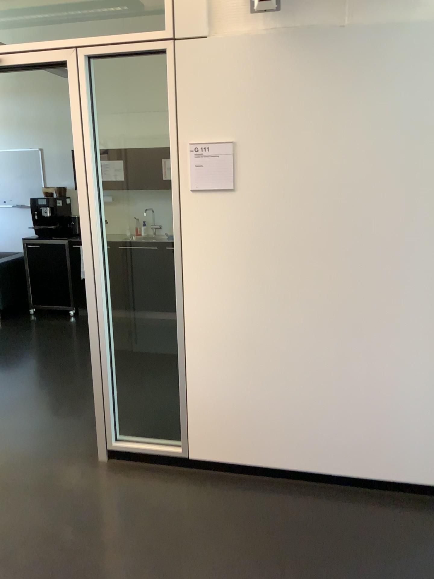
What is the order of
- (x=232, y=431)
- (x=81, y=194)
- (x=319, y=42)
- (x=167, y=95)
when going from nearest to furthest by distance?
(x=319, y=42) < (x=167, y=95) < (x=81, y=194) < (x=232, y=431)

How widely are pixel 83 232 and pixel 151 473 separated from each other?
1311 mm

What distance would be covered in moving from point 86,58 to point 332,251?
1.47 meters

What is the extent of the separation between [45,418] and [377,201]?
245 centimetres

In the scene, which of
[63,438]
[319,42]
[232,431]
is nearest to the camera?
[319,42]

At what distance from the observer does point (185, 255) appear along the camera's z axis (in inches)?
93.6

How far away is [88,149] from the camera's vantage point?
7.58 feet

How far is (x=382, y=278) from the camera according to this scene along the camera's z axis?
7.19ft

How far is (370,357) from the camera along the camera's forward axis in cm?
229

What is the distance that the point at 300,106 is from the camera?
2.11 m

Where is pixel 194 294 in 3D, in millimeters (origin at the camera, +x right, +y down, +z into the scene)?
(-108, 54, 2414)

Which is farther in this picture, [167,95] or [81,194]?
[81,194]

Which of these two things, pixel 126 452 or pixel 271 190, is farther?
pixel 126 452

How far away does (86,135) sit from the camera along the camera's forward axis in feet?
7.56

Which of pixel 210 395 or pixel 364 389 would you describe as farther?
pixel 210 395

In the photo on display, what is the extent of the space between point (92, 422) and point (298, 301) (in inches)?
61.4

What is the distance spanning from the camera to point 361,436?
2.38 metres

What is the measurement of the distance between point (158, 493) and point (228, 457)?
16.0 inches

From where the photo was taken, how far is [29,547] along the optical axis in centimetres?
207

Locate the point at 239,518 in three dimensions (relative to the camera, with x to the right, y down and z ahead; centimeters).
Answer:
(11, 108, 223)

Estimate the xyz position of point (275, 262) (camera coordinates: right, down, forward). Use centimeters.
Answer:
(28, -10, 229)

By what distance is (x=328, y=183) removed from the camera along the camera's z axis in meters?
2.16

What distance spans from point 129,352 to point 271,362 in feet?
7.45
